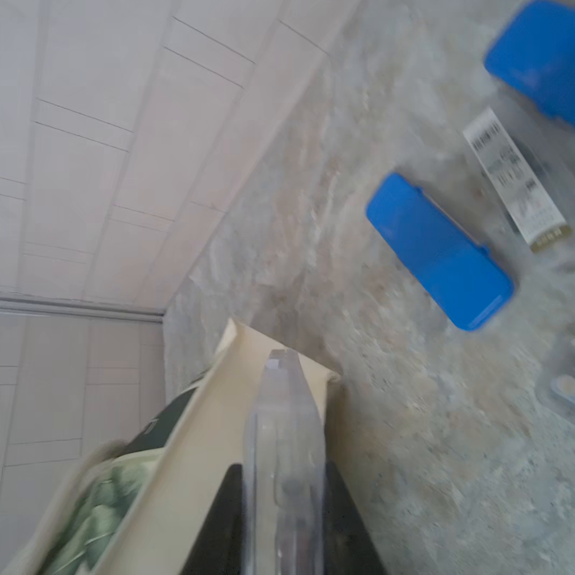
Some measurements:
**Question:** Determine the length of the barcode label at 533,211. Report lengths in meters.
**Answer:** 0.115 m

